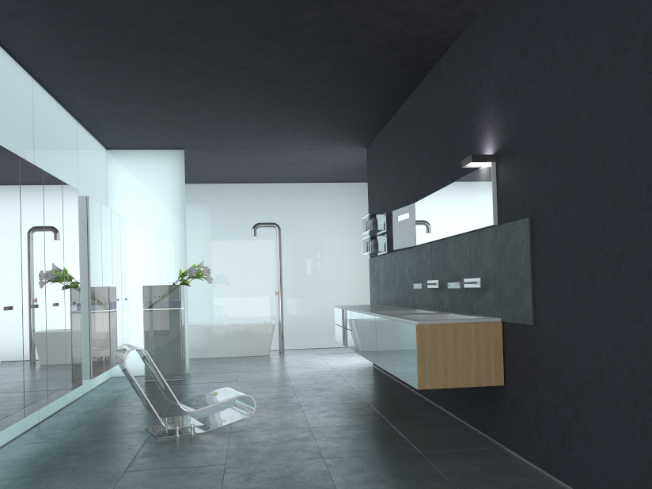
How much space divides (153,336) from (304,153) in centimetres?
418

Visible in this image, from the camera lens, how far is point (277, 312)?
15.8 m

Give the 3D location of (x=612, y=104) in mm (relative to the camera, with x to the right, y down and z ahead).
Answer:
(1636, -796, 3983)

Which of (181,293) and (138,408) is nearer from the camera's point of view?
(138,408)

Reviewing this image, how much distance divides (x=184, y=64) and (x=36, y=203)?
7.17ft

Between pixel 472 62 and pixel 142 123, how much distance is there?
537cm

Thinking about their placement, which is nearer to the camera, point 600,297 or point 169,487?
point 600,297

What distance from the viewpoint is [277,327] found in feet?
51.7

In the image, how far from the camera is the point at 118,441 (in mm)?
6538

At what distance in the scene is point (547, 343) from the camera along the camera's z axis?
4.89 meters

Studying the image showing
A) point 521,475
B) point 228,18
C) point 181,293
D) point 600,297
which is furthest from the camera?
point 181,293

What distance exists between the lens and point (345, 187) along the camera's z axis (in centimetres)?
1613

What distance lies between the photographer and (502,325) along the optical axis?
576 cm

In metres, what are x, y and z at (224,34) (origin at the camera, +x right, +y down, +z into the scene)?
(-0.95, -1.97, 6.71)

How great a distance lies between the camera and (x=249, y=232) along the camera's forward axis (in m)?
15.8

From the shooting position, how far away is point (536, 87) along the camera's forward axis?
504cm

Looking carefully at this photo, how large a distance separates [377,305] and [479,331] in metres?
5.20

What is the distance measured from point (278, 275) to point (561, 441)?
1075 centimetres

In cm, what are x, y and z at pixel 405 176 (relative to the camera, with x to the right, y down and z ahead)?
(106, -91, 931)

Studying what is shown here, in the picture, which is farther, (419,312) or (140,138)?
(140,138)

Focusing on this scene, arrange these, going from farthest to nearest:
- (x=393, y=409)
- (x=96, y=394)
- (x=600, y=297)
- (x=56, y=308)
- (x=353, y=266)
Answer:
(x=353, y=266) → (x=96, y=394) → (x=393, y=409) → (x=56, y=308) → (x=600, y=297)

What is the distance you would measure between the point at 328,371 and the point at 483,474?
659 centimetres

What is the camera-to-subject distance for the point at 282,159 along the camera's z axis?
1316 centimetres
